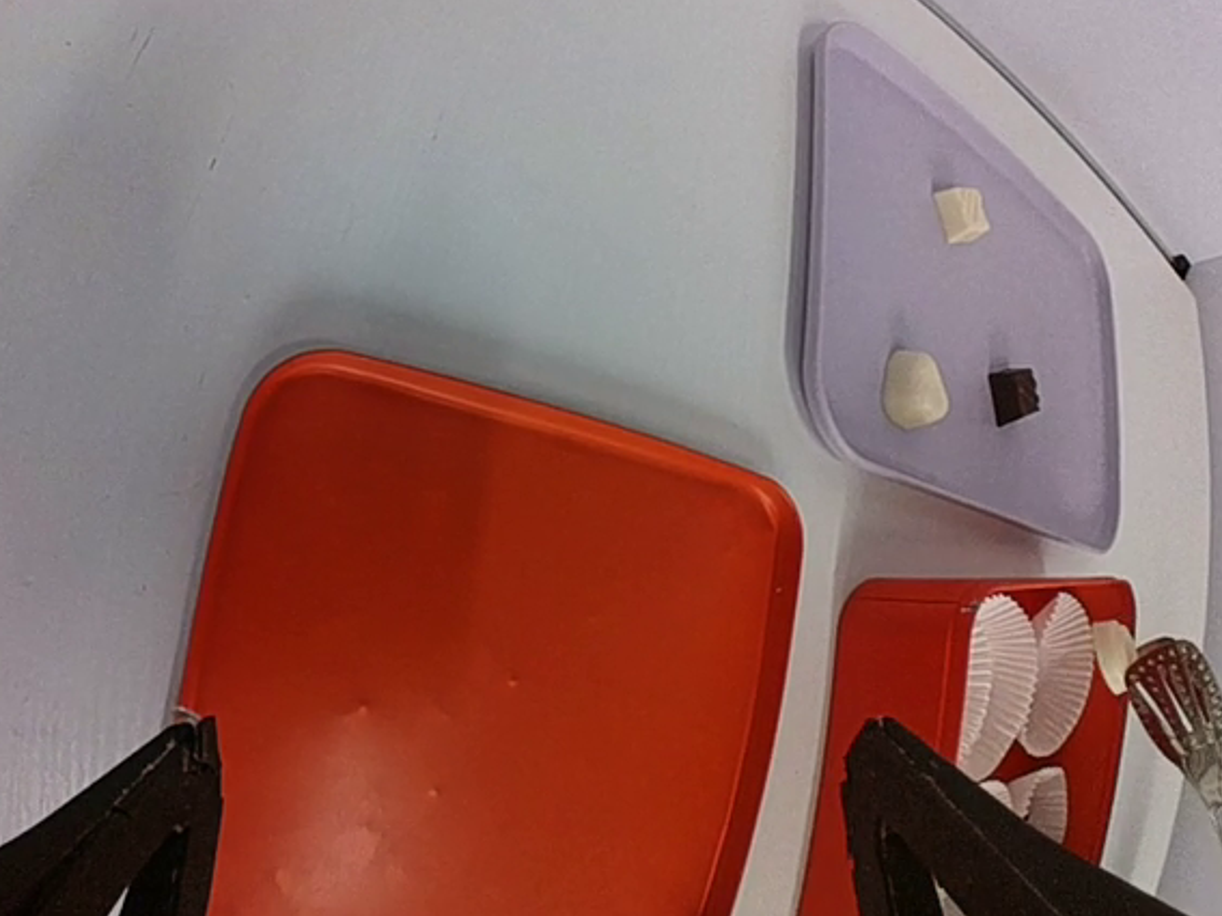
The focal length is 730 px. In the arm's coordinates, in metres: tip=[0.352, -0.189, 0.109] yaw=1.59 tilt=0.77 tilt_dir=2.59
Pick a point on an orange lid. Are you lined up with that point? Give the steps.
Orange lid: at (492, 649)
Where the gripper would land if lowered straight down: (355, 663)
Gap right in the picture ~ 0.039 m
Gap up in the picture ~ 0.002 m
Picture right, in the arm's axes = (cos(yaw), sin(yaw)) = (cos(1.59), sin(1.59)) = (-0.019, 1.000)
Picture up, in the arm's axes = (-sin(yaw), cos(yaw)) = (-1.000, -0.019)
Move = gap right * picture right + gap up * picture up = 0.039 * (-0.019, 1.000) + 0.002 * (-1.000, -0.019) = (-0.003, 0.039) m
New position = tip + move = (0.352, -0.189) + (-0.003, 0.039) = (0.349, -0.150) m
Distance to move = sqrt((-0.003)**2 + 0.039**2) = 0.039 m
Lined up (within 0.02 m)? 0.039 >= 0.02, so no
